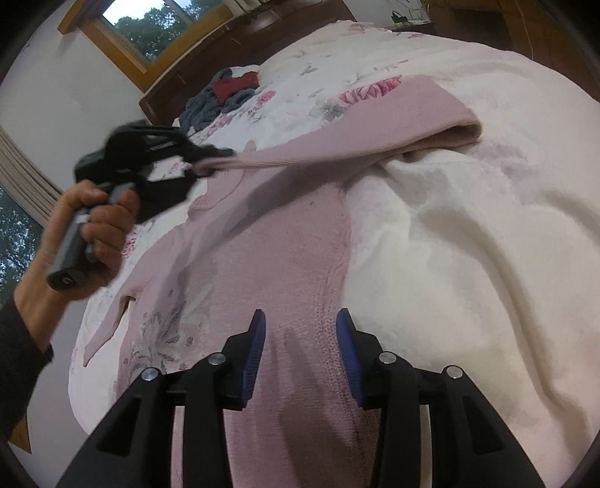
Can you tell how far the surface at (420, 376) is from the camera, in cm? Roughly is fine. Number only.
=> 7
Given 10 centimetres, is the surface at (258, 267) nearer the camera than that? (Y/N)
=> N
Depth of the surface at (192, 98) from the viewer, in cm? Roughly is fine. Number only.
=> 107
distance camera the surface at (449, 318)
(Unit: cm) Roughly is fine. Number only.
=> 11
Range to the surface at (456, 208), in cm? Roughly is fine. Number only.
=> 13
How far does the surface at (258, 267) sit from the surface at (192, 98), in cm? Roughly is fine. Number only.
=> 145
